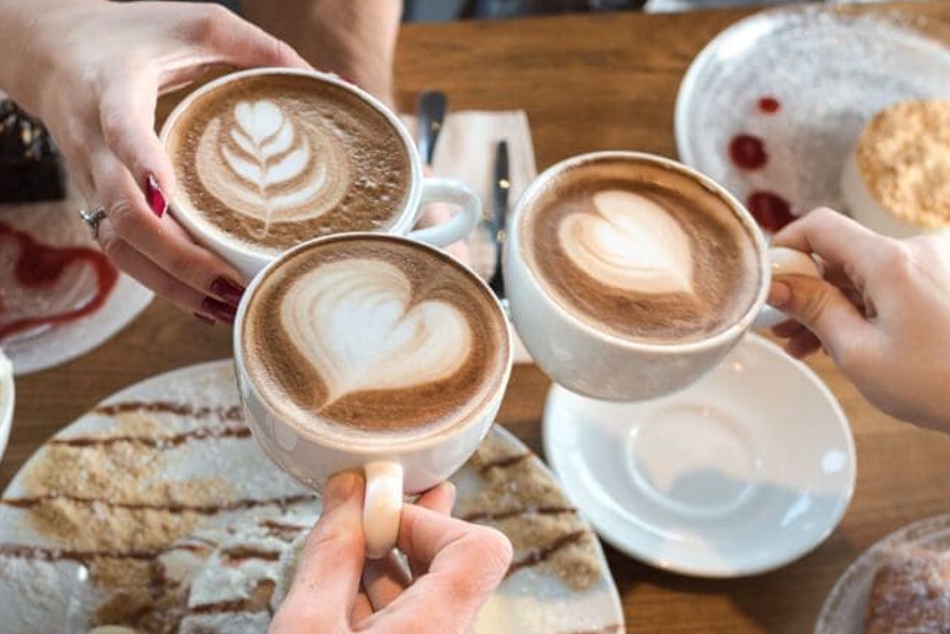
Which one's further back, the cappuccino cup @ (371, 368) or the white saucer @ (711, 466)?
white saucer
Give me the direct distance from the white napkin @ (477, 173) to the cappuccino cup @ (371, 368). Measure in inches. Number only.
12.3
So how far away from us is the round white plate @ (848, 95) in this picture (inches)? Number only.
39.1
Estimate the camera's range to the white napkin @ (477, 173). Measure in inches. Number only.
35.5
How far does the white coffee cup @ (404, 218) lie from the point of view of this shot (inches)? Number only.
26.7
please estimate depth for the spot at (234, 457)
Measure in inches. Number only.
30.6
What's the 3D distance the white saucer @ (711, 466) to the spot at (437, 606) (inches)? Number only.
10.6
